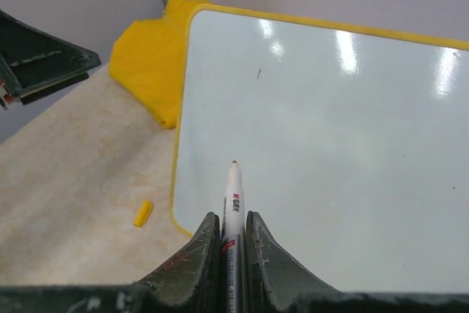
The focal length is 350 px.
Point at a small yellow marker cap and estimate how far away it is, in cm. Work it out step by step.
Position in the image: (147, 207)
Endpoints: (137, 226), (150, 201)
Size in the image = √((150 − 137)² + (226 − 201)²) = 28 px
Actual size ≈ 4.1 cm
Depth = focal length × actual size / size in the image = 350 × 4.1 / 28 = 51.2 cm
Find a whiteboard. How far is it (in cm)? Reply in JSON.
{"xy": [388, 135], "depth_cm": 29.0}
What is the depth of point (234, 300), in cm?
9.8
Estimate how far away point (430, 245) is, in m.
0.291
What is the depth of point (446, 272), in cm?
28.8
